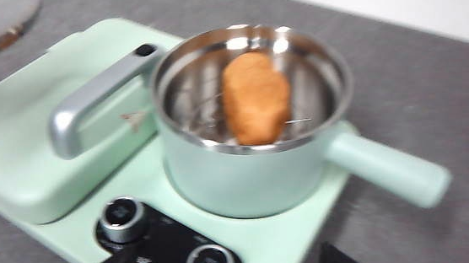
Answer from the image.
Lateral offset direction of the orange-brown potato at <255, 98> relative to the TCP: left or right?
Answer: Right.
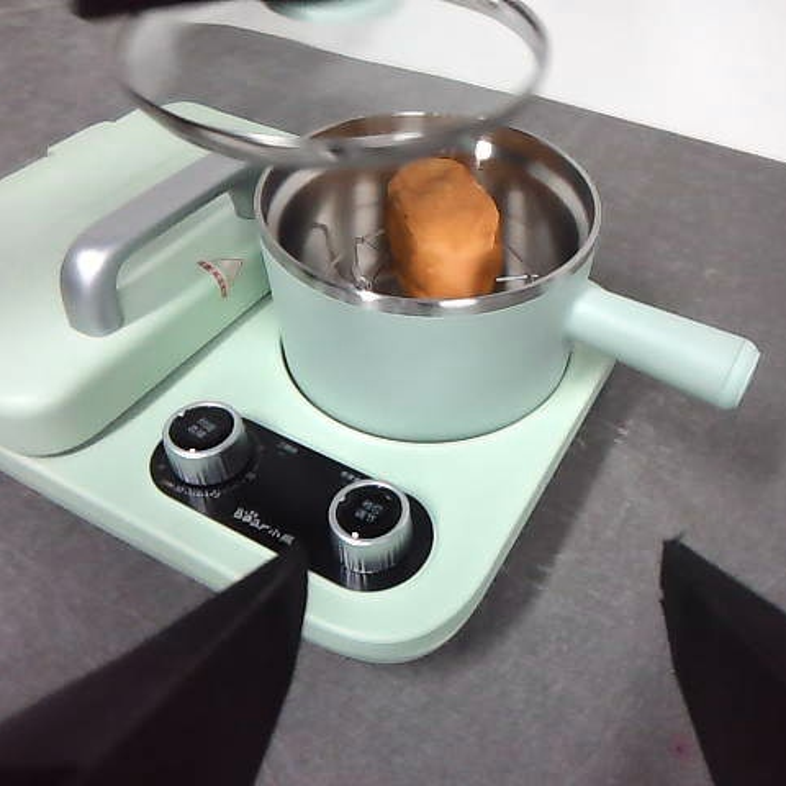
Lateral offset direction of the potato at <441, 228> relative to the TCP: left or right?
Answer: Left.
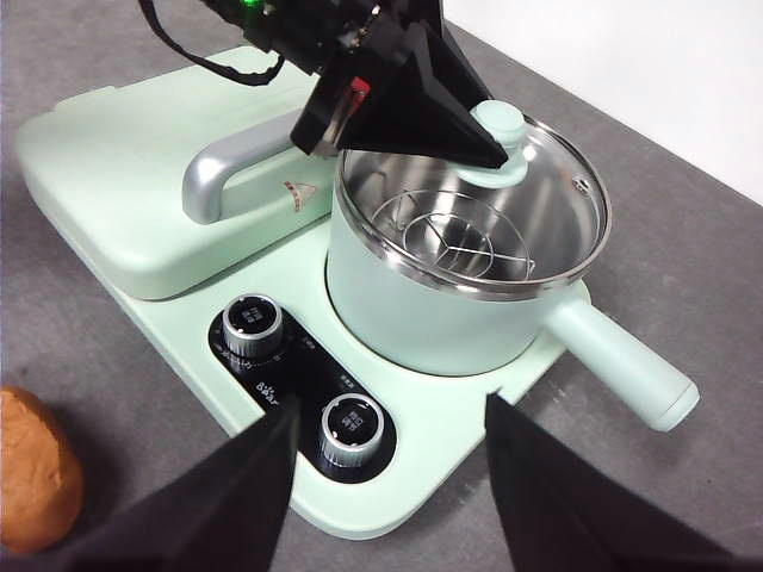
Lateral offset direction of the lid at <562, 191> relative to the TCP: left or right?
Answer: Right.
